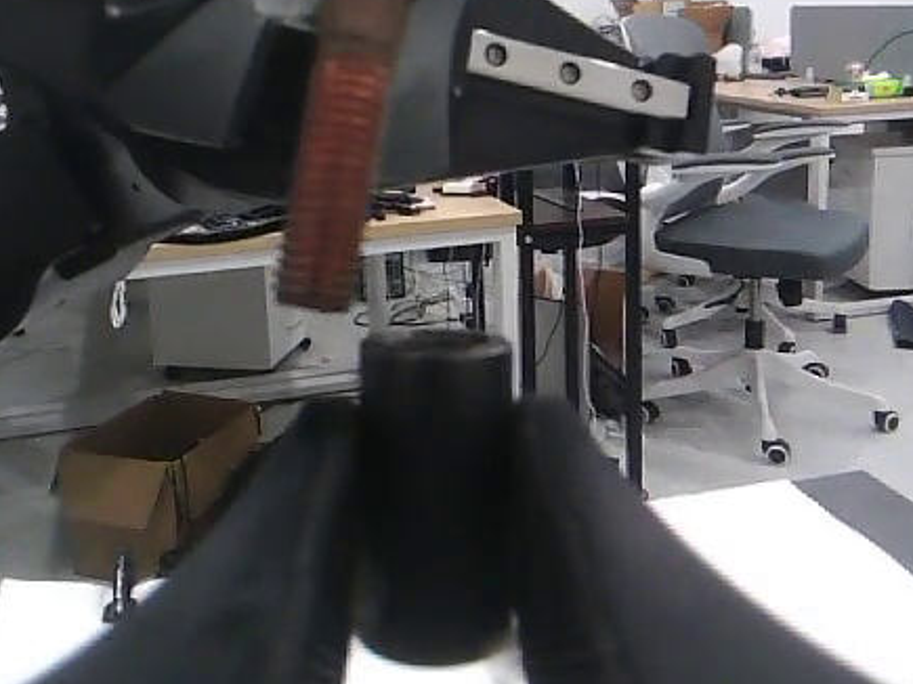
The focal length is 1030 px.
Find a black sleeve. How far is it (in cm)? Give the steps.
Position in the image: (433, 468)
Edge pixels: (435, 330), (435, 664)
Apparent size = 664 - 330 = 334 px
Actual size ~ 3.4 cm
Depth = focal length * actual size / apparent size = 1030 * 3.4 / 334 = 10.5 cm
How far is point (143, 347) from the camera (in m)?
3.39
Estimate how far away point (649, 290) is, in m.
3.52
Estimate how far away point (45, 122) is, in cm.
27.4
